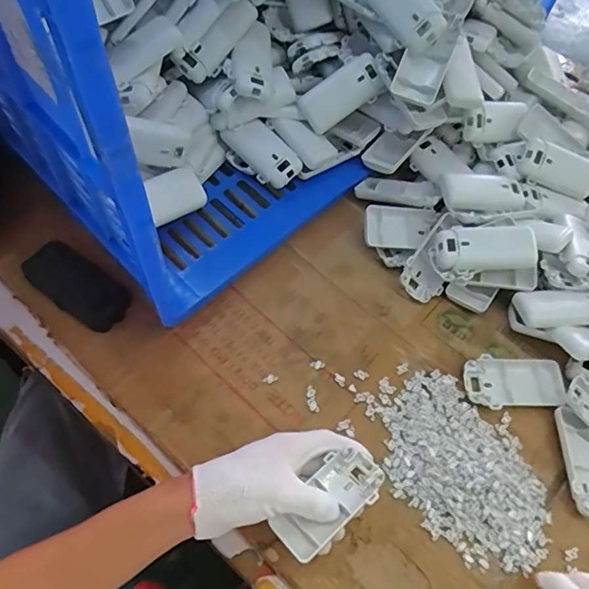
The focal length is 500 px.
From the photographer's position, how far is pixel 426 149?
0.571 meters

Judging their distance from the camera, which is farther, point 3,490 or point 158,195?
point 3,490

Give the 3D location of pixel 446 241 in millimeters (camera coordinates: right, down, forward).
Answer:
(151, -53, 501)

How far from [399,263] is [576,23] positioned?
72.35 inches

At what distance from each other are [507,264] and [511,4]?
11.89 inches

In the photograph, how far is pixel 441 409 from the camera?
1.547ft

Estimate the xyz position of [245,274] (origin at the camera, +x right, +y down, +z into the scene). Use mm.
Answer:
(-51, -21, 530)

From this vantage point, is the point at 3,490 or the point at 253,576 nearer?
the point at 253,576

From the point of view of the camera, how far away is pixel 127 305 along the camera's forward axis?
1.634 feet

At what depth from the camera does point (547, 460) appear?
460 mm

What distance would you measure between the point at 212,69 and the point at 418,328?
33.5cm

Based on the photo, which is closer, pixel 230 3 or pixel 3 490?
pixel 230 3

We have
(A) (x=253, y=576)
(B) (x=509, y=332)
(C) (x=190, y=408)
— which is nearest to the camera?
(A) (x=253, y=576)

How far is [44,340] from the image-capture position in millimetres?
492

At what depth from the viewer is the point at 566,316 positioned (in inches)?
18.96

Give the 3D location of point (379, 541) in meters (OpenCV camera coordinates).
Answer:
(0.071, 0.208, 0.425)

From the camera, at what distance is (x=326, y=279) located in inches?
21.16

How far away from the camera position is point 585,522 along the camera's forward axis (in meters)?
0.436

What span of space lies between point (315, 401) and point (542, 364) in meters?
0.226

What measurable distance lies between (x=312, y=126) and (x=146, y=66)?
18.0 centimetres

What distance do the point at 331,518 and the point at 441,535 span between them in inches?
4.12

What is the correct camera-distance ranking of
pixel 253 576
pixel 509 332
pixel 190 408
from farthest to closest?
pixel 509 332
pixel 190 408
pixel 253 576

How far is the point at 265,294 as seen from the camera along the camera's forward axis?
526mm
